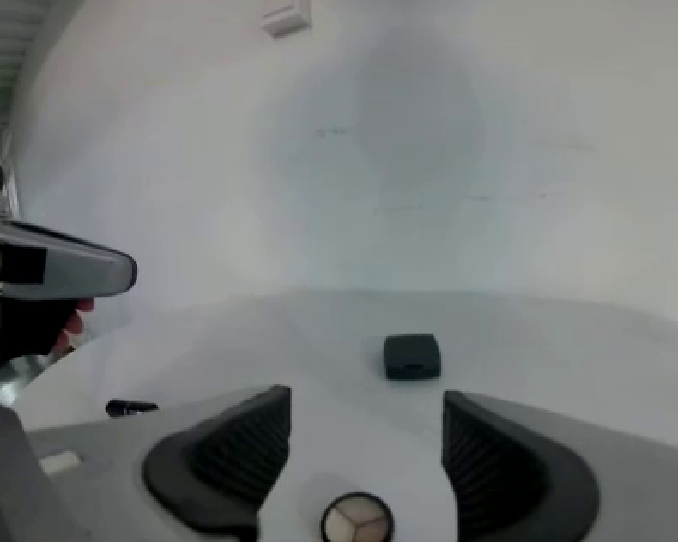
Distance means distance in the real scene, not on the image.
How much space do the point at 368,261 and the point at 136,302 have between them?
3.174 feet

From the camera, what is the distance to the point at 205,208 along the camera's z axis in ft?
2.002

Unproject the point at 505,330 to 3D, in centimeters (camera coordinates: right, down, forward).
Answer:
(24.1, 8.8, 32.9)

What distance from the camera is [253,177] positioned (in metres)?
0.532

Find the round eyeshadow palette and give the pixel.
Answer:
[359, 527]

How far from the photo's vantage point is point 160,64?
0.519 m

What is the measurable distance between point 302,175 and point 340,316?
0.920ft

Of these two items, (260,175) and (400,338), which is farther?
(260,175)

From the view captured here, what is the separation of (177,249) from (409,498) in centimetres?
78.8

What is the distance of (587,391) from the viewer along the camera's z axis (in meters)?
0.193

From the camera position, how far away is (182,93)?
52.4cm

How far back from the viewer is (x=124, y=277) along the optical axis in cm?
14.0

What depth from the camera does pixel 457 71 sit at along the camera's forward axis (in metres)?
0.336

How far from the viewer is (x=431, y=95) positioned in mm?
365

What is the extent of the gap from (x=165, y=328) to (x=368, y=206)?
46.5cm

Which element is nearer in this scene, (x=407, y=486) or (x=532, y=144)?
(x=407, y=486)

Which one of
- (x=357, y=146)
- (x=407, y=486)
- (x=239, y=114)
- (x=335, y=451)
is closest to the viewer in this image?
(x=407, y=486)

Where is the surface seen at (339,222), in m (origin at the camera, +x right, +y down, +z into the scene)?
(-0.001, -0.095, 0.499)
